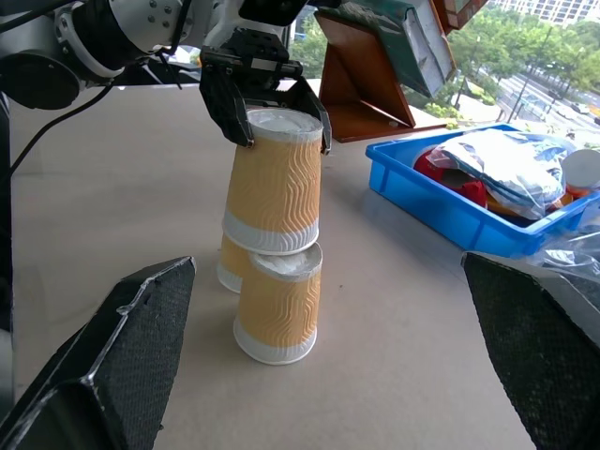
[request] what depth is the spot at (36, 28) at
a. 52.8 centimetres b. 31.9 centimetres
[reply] b
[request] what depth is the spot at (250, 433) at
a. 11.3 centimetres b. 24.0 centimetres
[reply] b
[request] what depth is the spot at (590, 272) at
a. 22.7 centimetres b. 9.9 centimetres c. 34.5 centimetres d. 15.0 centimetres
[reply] c
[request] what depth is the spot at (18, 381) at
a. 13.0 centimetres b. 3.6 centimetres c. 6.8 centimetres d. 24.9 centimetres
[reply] d
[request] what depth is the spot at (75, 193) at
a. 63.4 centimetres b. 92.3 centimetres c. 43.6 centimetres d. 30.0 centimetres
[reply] c
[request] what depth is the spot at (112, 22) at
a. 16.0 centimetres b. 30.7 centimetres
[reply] b
